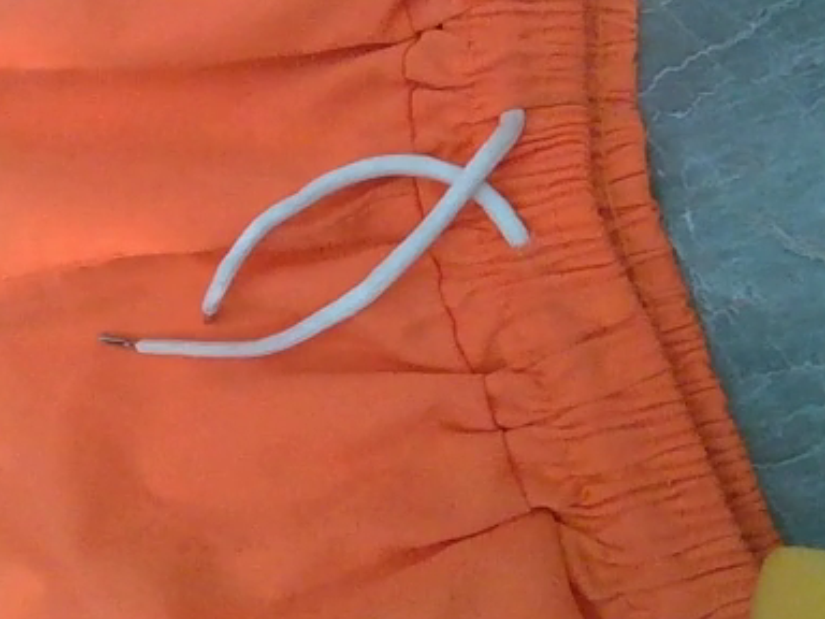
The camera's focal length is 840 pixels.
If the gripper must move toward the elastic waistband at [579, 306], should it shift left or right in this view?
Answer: right
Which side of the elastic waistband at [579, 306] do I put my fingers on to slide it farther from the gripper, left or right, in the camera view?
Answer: left
